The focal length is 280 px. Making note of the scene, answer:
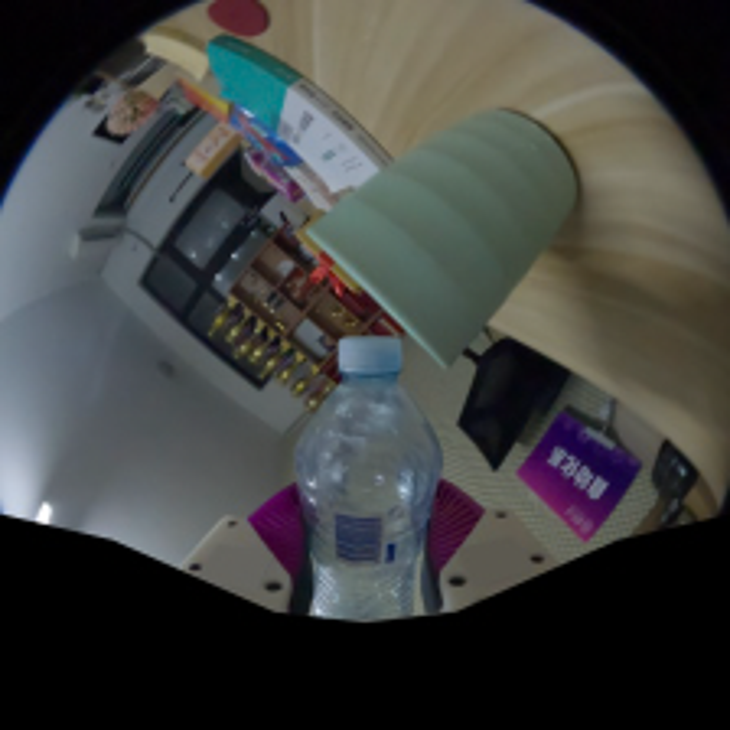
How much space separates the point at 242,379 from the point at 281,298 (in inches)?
50.16

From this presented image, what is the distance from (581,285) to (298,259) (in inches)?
121.05

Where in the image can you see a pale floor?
[115,408]

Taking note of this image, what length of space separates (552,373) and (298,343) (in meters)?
2.75

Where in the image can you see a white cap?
(369, 353)

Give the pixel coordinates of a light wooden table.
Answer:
(637, 278)

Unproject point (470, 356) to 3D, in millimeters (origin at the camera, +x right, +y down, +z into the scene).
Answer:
(593, -38, 1551)

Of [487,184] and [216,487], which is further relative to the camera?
[216,487]

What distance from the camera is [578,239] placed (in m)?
0.11

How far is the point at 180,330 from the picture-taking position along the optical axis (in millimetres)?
3131

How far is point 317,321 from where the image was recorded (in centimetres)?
320.0

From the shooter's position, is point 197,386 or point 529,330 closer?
point 529,330

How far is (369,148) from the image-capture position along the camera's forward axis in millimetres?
188

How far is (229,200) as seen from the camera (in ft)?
8.79

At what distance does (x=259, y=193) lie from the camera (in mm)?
2712

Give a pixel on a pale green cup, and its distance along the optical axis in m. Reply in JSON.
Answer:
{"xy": [457, 203], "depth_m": 0.075}

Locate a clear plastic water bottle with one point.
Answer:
(363, 490)

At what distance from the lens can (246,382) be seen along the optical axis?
11.624 feet

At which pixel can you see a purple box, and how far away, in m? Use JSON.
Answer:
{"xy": [578, 483], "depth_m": 0.935}

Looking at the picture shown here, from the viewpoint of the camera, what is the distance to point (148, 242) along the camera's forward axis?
259.3cm

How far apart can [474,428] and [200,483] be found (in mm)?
2410

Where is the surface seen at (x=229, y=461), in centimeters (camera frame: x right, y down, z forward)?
(-148.7, 106.0, 270.6)

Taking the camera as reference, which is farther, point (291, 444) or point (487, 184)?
point (291, 444)
